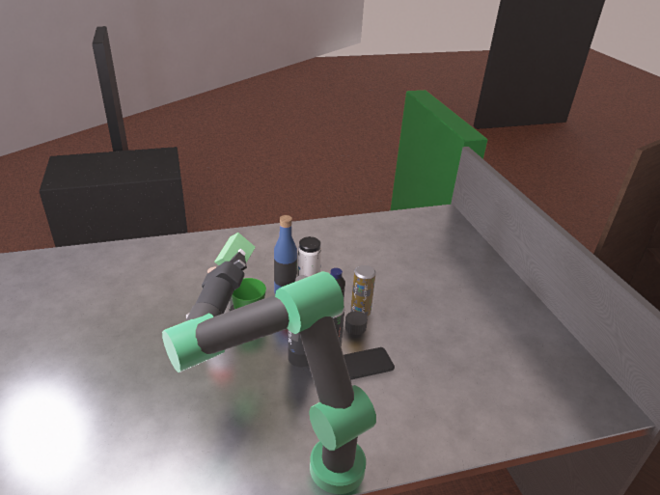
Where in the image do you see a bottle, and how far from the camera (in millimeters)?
[285,256], 1338 millimeters

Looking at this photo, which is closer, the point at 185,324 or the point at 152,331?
the point at 185,324

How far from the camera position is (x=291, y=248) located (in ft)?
4.396

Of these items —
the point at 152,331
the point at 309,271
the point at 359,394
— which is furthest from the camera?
the point at 309,271

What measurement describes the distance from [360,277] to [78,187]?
1388 millimetres

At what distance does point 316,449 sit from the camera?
1.012 metres

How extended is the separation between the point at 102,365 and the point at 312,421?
54.8 centimetres

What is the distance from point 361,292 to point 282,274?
0.210m

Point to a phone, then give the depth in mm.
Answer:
(368, 363), 1235 mm

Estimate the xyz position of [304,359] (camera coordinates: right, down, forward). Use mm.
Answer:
(-58, 254, 1212)

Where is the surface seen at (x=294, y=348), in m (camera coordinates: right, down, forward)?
(-0.079, 0.226, 1.195)

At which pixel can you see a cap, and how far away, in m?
[355, 322], 1.311 m

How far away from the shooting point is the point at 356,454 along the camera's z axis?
3.304ft

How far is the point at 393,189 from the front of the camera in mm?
2916

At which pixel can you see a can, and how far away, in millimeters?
(363, 289), 1315 millimeters

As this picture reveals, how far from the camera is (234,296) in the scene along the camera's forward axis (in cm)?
133.2

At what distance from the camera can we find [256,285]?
1.345 m

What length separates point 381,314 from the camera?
1388mm

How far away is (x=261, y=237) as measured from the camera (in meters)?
1.647

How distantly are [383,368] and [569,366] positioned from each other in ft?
1.449

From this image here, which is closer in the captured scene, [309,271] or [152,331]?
[152,331]
